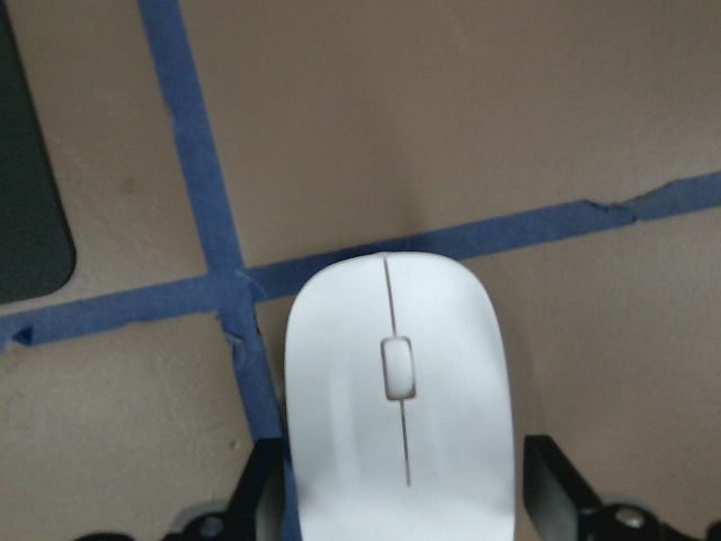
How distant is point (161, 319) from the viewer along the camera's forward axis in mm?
146

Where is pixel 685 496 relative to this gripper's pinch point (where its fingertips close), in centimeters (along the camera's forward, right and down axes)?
(1.1, 9.4, 1.7)

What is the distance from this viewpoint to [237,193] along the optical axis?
0.141 metres

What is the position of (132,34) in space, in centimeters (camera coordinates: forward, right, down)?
(13.1, -5.8, -5.9)

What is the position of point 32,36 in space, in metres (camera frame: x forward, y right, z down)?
(0.129, -0.082, -0.058)

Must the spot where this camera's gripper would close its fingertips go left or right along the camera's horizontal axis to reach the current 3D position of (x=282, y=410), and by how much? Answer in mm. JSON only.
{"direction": "left", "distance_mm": 35}

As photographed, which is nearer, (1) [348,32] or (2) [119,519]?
(1) [348,32]

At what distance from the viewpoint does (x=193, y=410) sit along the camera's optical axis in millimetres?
152

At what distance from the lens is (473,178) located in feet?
0.475

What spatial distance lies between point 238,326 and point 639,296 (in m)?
0.118

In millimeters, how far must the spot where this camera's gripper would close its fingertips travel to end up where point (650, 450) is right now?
80

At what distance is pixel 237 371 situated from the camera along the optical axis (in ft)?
0.494

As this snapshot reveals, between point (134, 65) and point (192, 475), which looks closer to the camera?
point (134, 65)

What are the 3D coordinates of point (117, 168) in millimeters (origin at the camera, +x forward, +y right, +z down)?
(137, -64, -27)

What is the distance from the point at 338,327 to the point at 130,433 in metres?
0.073

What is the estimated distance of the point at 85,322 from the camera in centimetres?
14.4

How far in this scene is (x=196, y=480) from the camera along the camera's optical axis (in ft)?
0.513

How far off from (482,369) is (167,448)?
94 mm

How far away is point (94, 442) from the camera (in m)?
0.152

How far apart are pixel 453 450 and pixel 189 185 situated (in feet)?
0.320

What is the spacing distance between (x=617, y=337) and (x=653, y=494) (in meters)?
0.057

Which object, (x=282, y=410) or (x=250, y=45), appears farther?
(x=282, y=410)

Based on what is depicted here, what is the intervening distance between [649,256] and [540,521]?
0.265 feet

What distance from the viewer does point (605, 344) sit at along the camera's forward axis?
0.517 ft
